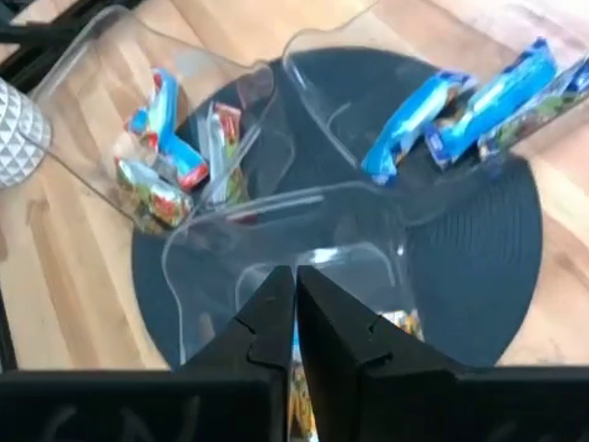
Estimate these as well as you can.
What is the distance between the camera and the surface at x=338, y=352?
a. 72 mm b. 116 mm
a
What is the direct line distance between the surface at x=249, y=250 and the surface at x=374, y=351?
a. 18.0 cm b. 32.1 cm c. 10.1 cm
b
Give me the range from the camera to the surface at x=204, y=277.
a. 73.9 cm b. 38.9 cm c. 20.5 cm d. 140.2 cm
b
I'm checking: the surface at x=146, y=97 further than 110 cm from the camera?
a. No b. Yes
a
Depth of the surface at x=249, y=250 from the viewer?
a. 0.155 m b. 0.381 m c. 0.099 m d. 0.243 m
b
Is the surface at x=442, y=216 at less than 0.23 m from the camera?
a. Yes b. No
b
